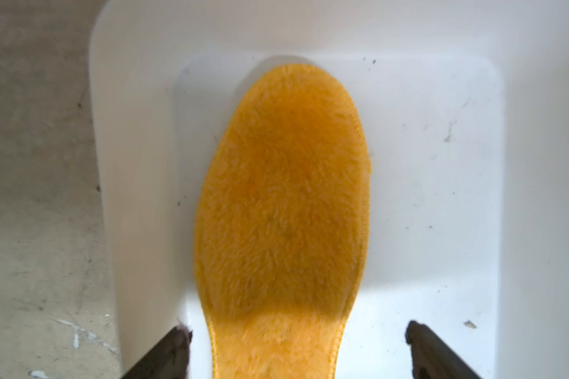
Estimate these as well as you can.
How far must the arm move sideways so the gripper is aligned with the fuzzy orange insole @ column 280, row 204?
Should be 1.1 centimetres left.

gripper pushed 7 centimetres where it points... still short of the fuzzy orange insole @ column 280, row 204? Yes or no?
no

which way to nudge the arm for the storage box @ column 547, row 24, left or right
right

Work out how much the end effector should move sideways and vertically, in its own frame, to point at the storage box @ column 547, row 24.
Shift 9.9 centimetres right and 9.5 centimetres up.

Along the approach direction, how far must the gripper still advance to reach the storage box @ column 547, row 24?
Around 6.4 centimetres to go.

